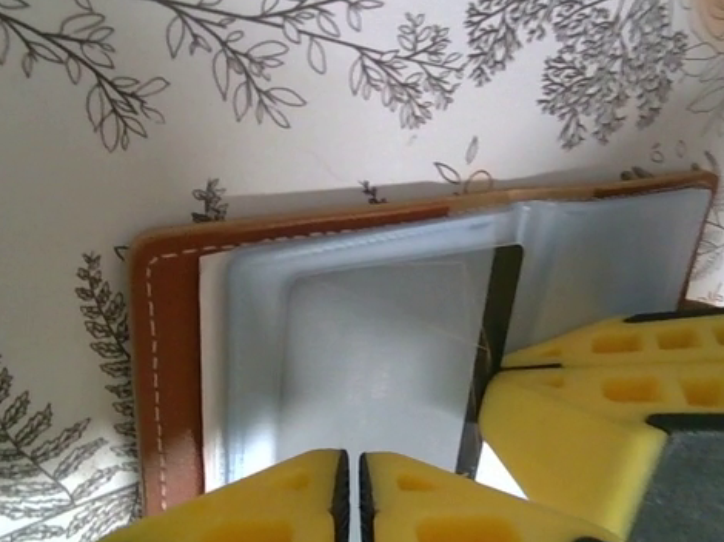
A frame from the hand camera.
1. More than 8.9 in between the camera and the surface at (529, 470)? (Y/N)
N
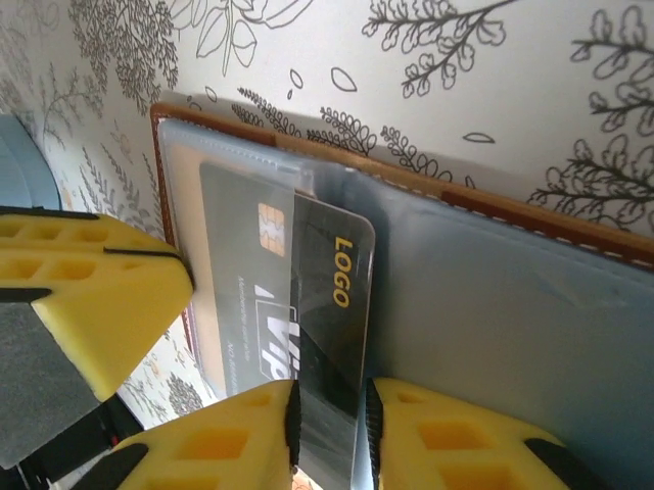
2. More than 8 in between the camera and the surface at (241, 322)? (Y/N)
N
